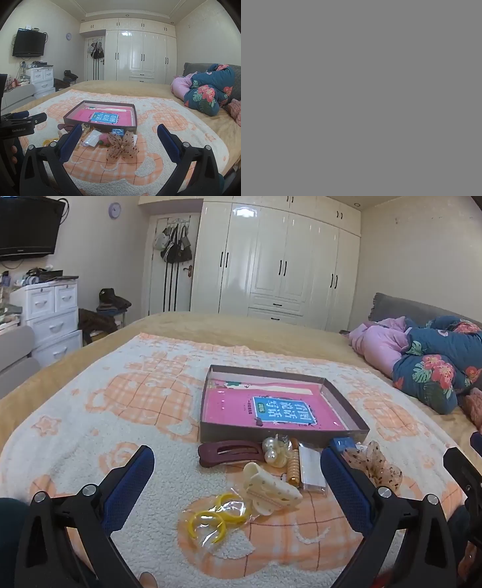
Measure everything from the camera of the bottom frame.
The patterned orange-and-white blanket at (137, 394) lies at roughly 380 millimetres from the camera.
The z-distance from the camera to the maroon clip at (228, 453) is 259 millimetres.
Measured from the camera, the sheer dotted bow at (376, 466) is 237 millimetres away.
